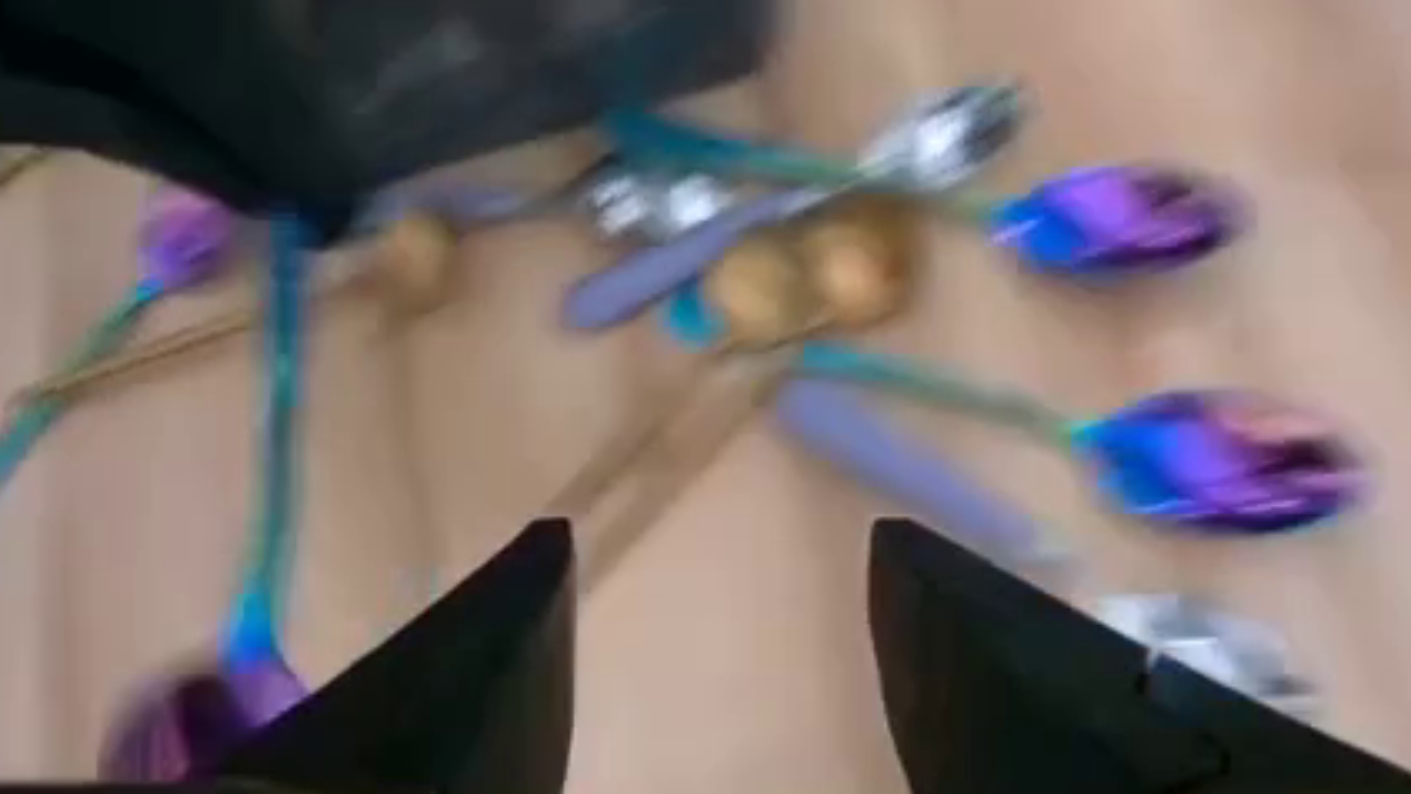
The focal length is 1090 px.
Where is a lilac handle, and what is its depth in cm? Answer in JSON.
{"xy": [825, 415], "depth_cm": 34.6}
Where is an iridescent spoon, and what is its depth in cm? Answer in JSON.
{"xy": [188, 228], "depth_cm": 39.0}
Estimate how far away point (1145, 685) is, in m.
0.071
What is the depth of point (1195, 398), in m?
0.321
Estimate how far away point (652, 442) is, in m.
0.357
